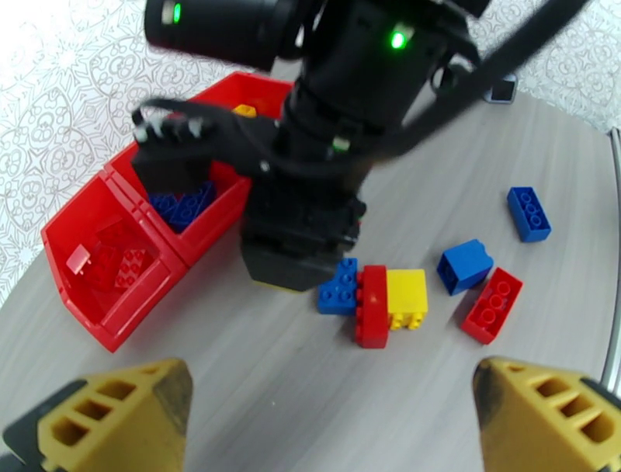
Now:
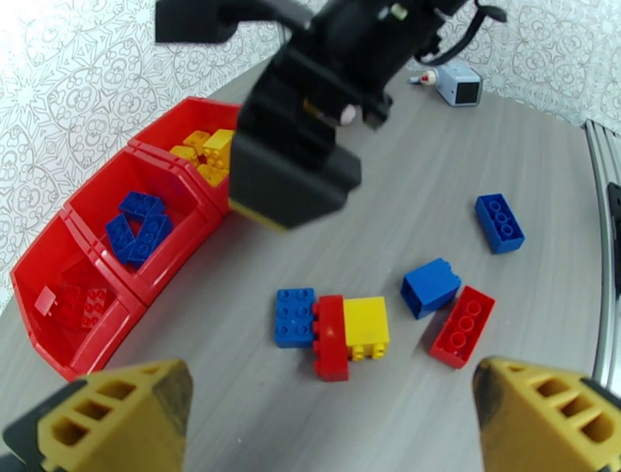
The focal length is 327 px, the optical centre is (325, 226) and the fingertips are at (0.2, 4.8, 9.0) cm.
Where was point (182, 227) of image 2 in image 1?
[228, 194]
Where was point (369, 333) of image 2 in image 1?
[409, 302]
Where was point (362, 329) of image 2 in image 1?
[403, 298]
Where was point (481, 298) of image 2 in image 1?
[510, 280]
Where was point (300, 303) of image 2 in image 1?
[344, 271]
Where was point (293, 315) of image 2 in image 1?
[338, 282]
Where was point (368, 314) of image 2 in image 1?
[409, 284]
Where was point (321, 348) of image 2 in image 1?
[364, 314]
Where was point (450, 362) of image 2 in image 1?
[479, 337]
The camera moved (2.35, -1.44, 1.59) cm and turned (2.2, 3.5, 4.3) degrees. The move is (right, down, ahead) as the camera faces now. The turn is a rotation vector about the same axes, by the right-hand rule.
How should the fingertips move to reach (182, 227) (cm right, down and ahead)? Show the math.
Match in image 1: (228, 194)
Lens distortion: too large to triangulate
Depth ≈ 29.6 cm
Right of the camera ≈ -13.9 cm
Down from the camera ≈ 0.1 cm
From the fingertips = (right, down, depth) - fingertips = (-13.9, 0.1, 29.6) - (0.2, 4.8, 9.0) = (-14.1, -4.7, 20.6) cm
Would closing now pinch that exact spot? no
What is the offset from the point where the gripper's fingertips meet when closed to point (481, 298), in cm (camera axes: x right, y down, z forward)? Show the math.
Match in image 1: (510, 280)
Lens distortion: too large to triangulate
Depth ≈ 24.6 cm
Right of the camera ≈ 13.2 cm
Down from the camera ≈ 6.1 cm
From the fingertips = (right, down, depth) - fingertips = (13.2, 6.1, 24.6) - (0.2, 4.8, 9.0) = (13.0, 1.3, 15.6) cm
Would closing now pinch that exact spot? no
